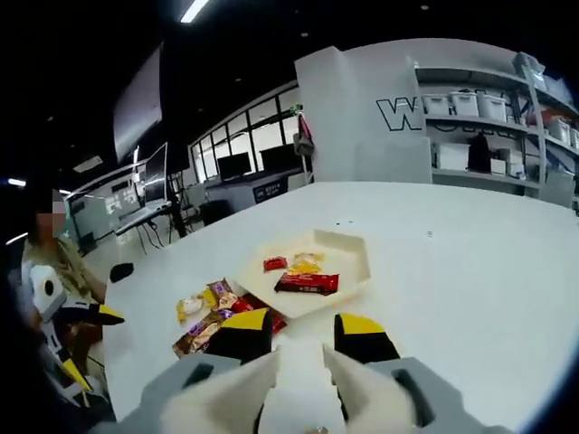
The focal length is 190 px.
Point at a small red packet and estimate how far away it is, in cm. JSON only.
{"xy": [274, 264], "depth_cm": 32.3}
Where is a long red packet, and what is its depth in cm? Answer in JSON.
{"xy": [308, 283], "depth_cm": 25.4}
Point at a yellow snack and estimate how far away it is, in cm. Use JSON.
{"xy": [307, 264], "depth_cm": 28.7}
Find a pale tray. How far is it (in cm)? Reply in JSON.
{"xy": [355, 268], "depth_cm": 28.7}
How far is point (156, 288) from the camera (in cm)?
31.2
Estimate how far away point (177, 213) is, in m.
0.780
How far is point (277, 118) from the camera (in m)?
3.353
